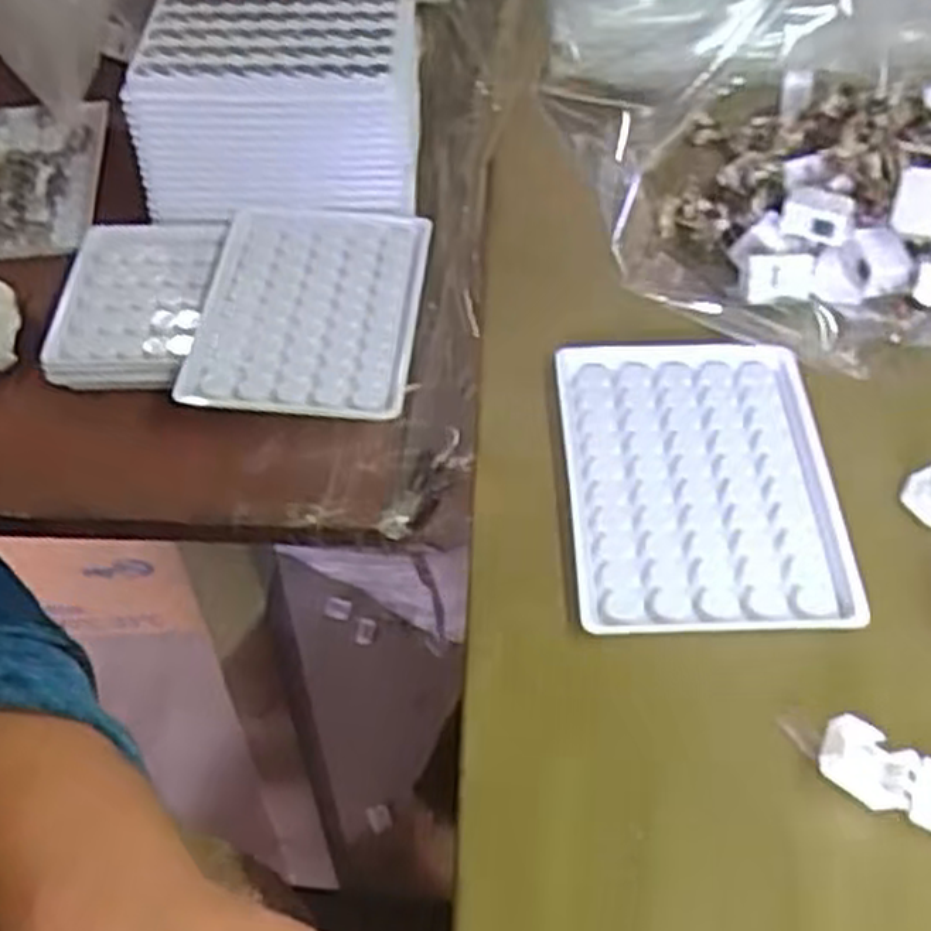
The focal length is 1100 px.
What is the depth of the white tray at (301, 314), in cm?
48.2
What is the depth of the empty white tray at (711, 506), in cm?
39.3
